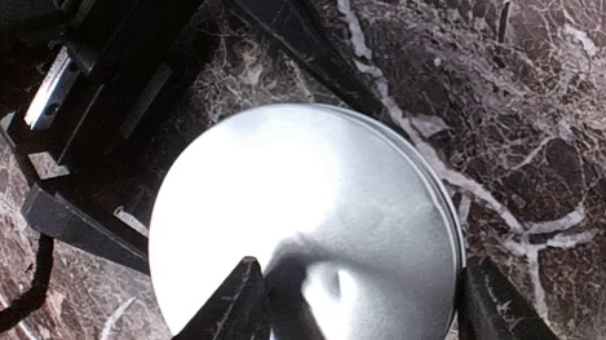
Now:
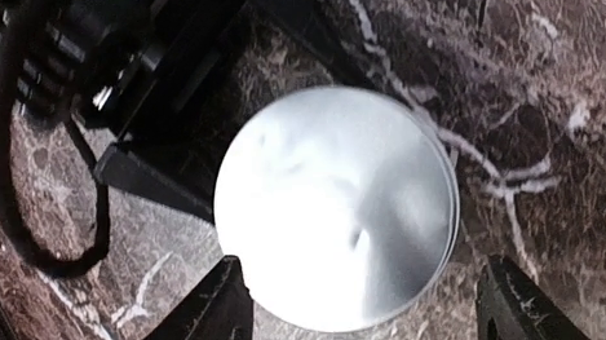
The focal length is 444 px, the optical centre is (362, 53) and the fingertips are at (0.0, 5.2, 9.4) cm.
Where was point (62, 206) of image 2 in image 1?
[23, 234]
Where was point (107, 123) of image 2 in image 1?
[44, 147]
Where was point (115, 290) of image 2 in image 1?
[78, 331]
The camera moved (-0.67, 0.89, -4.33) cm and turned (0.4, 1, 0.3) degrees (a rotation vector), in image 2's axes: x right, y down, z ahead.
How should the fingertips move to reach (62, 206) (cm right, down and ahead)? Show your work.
Match in image 1: (23, 234)
Lens distortion: too large to triangulate
Depth ≈ 23.1 cm
Right of the camera ≈ -19.5 cm
Down from the camera ≈ 9.9 cm
Offset = (right, down, depth) - fingertips = (-19.5, 9.9, 23.1) - (0.0, 5.2, 9.4) = (-19.5, 4.7, 13.7) cm
Between the fingers? no
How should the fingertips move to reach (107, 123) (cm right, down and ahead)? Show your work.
Match in image 1: (44, 147)
Lens distortion: too large to triangulate
Depth ≈ 17.1 cm
Right of the camera ≈ -11.2 cm
Down from the camera ≈ 3.0 cm
Offset = (right, down, depth) - fingertips = (-11.2, 3.0, 17.1) - (0.0, 5.2, 9.4) = (-11.2, -2.2, 7.7) cm
Between the fingers? no
